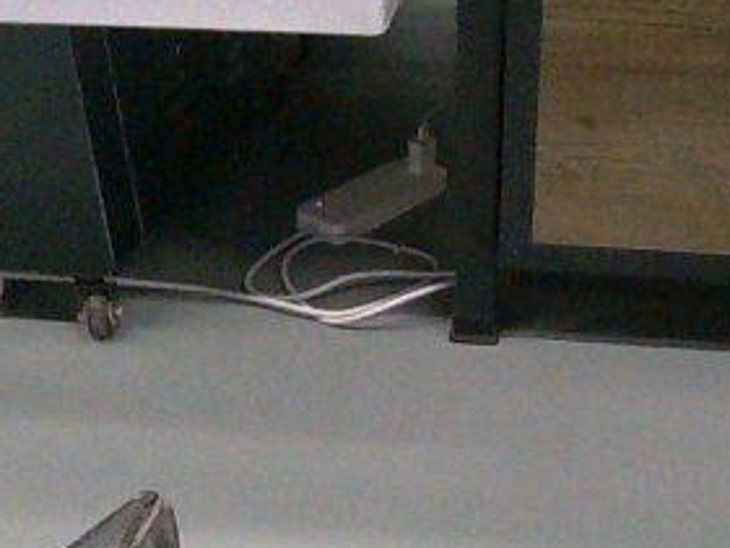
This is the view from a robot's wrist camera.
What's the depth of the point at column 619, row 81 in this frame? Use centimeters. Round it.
90 centimeters

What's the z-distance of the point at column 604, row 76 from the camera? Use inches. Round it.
35 inches

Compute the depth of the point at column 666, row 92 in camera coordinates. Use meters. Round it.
0.89 meters

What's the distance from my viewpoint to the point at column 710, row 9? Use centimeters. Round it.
85 centimeters

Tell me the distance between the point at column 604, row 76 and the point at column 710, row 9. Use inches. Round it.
4 inches

